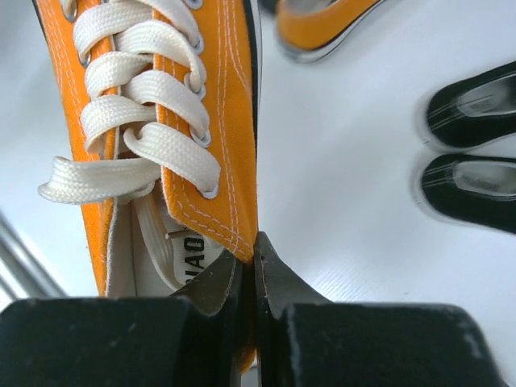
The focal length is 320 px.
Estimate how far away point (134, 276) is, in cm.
12.6
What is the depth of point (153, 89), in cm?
9.1
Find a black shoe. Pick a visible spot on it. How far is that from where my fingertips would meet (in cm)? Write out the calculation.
Where the fingertips would meet: pixel (250, 239), depth ≈ 14.9 cm
Black shoe: pixel (470, 113), depth ≈ 24.7 cm
Forward = object depth − fingertip depth = 24.7 − 14.9 = 9.8 cm
Right of the fingertips ≈ 17.2 cm
Down from the fingertips ≈ -8.6 cm
Straight-line distance = √(forward² + right² + down²) = √(9.8² + 17.2² + (-8.6)²) = 21.6 cm
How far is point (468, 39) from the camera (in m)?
0.32
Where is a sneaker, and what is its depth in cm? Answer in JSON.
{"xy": [158, 76], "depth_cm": 9.2}
